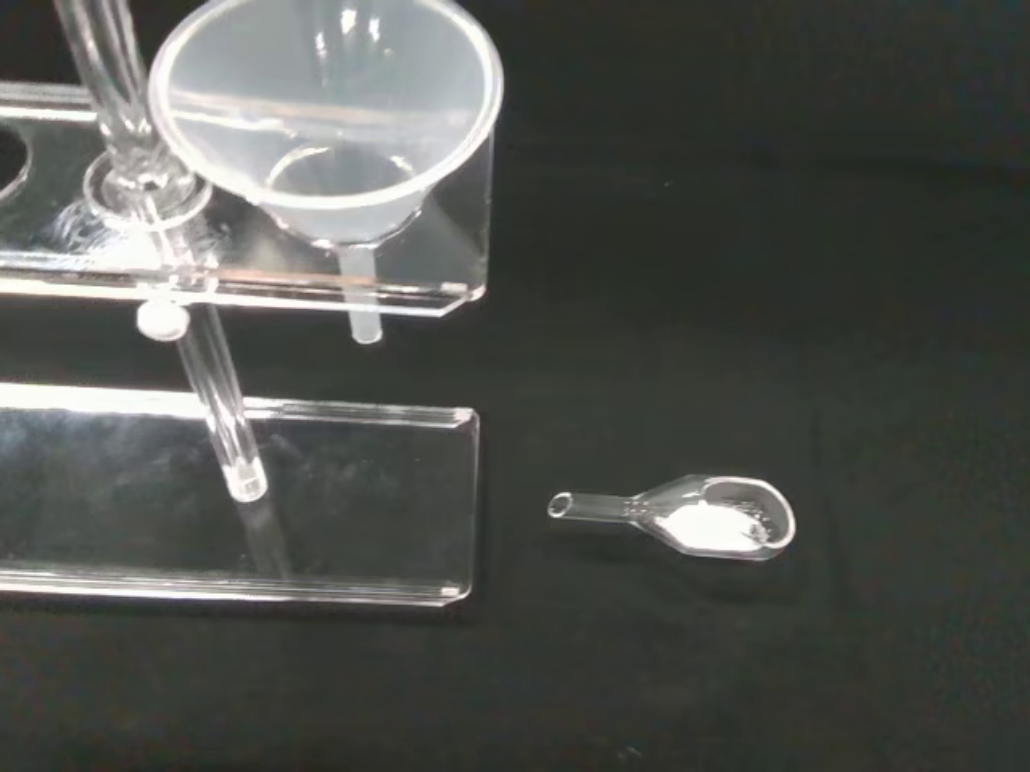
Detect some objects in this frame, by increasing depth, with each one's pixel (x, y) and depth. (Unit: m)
1. clear glass tube: [100, 34]; 0.246 m
2. translucent plastic funnel: [337, 119]; 0.288 m
3. clear glass tube: [205, 354]; 0.341 m
4. clear acrylic rack: [210, 492]; 0.427 m
5. clear glass scoop: [718, 517]; 0.428 m

